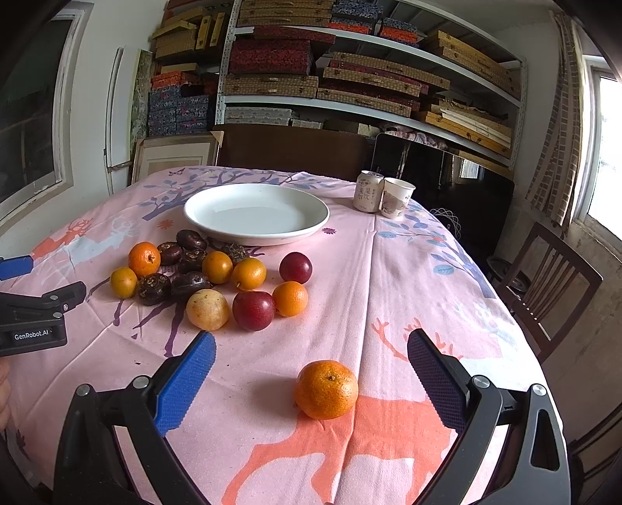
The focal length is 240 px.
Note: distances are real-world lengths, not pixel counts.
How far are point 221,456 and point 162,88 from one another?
1880mm

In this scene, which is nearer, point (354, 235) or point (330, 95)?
point (354, 235)

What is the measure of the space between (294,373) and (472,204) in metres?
1.444

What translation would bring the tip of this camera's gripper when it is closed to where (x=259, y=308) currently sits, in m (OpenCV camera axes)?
(-0.048, 0.002, 0.077)

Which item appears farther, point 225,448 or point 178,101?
point 178,101

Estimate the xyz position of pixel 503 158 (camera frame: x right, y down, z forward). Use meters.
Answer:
(1.253, -0.700, 1.082)

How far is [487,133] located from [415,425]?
5.259 feet

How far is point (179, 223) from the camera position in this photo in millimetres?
381

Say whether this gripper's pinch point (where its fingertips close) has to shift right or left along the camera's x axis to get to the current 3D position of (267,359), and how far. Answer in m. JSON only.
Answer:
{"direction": "left", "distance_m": 0.040}

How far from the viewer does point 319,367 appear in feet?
0.511

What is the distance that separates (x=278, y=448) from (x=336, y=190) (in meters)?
0.619

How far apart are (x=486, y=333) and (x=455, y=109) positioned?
4.850 feet

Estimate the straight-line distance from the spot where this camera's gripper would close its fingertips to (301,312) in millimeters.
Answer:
124

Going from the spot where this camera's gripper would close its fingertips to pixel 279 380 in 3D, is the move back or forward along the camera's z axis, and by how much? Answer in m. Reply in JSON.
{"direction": "forward", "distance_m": 0.048}

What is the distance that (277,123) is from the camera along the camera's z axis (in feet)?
3.907

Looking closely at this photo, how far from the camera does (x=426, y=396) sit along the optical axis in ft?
0.567

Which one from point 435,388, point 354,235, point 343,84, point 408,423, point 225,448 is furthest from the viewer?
point 343,84

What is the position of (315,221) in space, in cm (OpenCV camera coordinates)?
(0.4, -7.8, 42.1)

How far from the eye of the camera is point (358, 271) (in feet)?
1.081

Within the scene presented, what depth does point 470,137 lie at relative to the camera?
3.362 feet

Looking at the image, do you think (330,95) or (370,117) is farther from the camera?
(370,117)

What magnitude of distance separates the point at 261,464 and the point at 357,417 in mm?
81

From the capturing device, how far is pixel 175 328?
0.672 ft

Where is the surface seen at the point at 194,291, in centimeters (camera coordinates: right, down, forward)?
(-11.9, 2.7, 22.1)

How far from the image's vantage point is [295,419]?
15.0 centimetres

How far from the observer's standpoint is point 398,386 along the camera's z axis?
0.183m

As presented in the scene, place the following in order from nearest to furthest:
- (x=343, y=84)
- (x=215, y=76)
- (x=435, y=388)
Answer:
(x=435, y=388), (x=343, y=84), (x=215, y=76)
